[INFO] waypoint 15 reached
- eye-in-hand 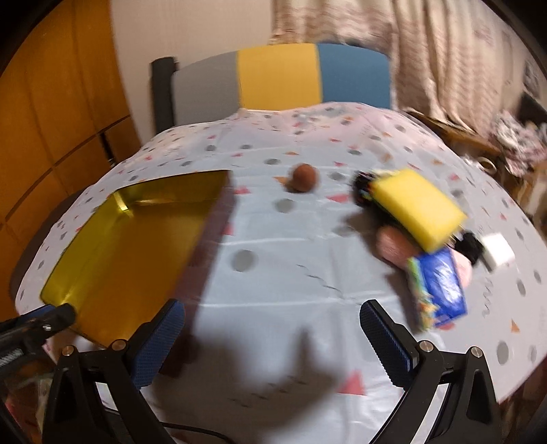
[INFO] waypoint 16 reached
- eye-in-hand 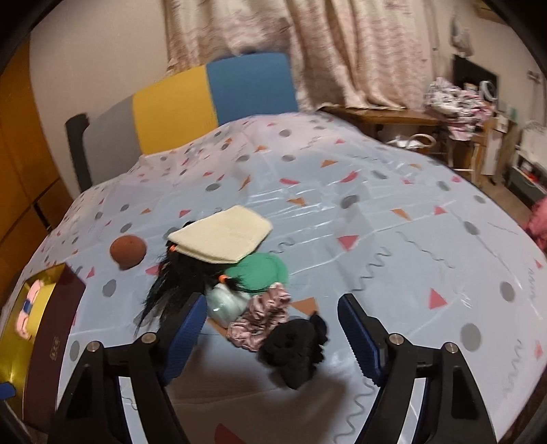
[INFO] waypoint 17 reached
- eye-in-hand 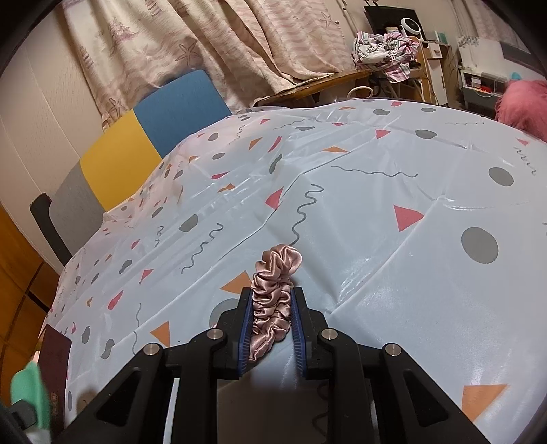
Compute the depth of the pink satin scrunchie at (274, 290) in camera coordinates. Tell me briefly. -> Around 10.8 cm.
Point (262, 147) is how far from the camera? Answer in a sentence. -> It's roughly 33.6 cm from the lens.
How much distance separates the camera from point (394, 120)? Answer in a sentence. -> That's 24.9 cm.
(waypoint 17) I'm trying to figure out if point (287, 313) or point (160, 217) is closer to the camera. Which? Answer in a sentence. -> Point (287, 313) is the nearer one.
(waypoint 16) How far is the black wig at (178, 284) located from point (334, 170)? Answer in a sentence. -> That's roughly 32.0 cm.
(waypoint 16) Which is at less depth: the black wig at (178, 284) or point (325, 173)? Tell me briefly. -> Should be the black wig at (178, 284).
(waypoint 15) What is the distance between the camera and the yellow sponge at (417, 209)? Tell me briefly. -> Depth: 18.2 cm.
